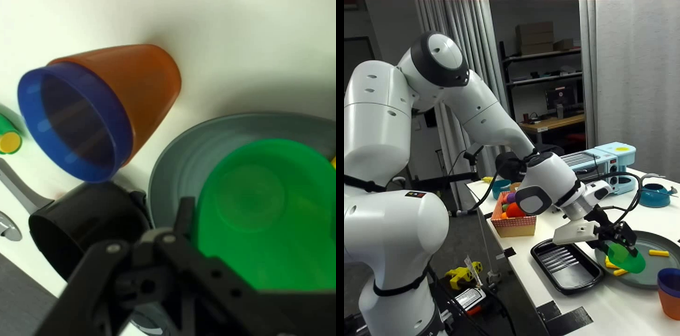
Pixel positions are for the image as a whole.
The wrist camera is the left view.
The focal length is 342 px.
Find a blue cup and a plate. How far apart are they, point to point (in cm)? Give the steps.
Blue cup: at (112, 112), depth ≈ 19.1 cm
Plate: at (188, 172), depth ≈ 29.7 cm
Offset in the image plane ≈ 5.3 cm
Depth offset = 29.7 - 19.1 = 10.6 cm
Total distance = sqrt(offset in the image plane^2 + depth offset^2) = sqrt(5.3^2 + 10.6^2) = 11.9 cm
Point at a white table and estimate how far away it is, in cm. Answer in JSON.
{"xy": [263, 28], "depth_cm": 20.8}
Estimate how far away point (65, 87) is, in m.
0.230
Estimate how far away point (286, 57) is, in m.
0.211
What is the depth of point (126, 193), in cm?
36.6
